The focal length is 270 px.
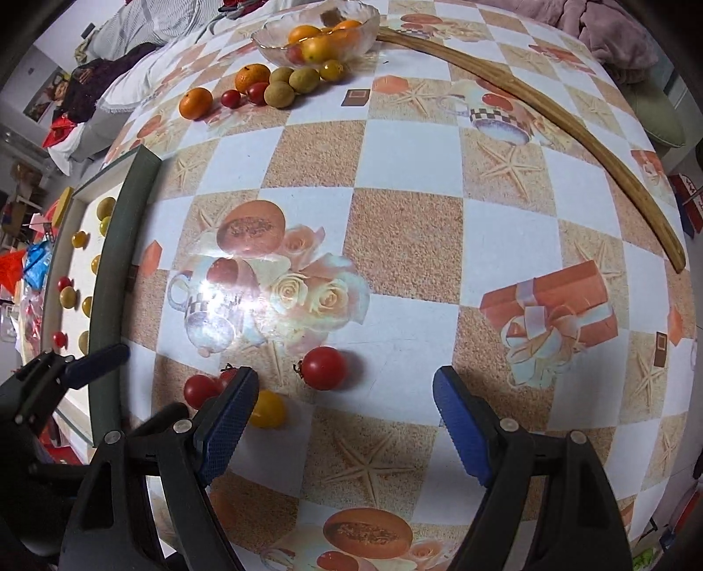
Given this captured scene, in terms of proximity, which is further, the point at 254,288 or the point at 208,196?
the point at 208,196

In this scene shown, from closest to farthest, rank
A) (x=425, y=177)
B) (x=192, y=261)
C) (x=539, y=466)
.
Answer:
(x=539, y=466), (x=425, y=177), (x=192, y=261)

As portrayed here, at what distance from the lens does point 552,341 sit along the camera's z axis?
0.379 feet

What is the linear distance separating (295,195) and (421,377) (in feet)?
0.432

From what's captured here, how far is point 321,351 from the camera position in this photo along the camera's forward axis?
126 mm

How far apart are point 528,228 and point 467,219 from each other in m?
0.040

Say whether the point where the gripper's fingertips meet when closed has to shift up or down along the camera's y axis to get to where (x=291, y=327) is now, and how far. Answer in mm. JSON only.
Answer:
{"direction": "up", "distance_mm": 22}

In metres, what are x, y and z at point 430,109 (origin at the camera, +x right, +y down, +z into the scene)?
(0.063, -0.141, 0.156)

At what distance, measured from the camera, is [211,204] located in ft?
0.584

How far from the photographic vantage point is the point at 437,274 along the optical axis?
0.446 feet

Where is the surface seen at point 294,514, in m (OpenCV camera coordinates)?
(-0.031, 0.131, 0.125)

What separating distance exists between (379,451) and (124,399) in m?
0.218

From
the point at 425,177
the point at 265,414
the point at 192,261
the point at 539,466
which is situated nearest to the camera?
the point at 539,466

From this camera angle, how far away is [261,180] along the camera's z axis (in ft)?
0.562

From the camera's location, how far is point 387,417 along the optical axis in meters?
0.128

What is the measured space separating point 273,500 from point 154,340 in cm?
14.4

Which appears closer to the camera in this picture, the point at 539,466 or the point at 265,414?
the point at 539,466

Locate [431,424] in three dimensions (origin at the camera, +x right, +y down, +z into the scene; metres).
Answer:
(0.044, 0.063, 0.123)

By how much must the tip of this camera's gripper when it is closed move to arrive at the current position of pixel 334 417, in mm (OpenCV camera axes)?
(-7, 25, 4)

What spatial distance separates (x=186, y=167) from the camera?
0.197 metres

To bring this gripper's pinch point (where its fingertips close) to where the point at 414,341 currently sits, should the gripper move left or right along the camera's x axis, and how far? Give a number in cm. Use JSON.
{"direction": "right", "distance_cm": 3.4}

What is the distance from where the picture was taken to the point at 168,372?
0.161m

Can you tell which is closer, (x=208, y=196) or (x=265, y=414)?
(x=265, y=414)

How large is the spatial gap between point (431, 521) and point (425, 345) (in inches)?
4.15

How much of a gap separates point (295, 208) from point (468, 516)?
0.707 feet

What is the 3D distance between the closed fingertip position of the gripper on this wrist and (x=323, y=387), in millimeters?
14

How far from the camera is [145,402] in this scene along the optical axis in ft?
0.531
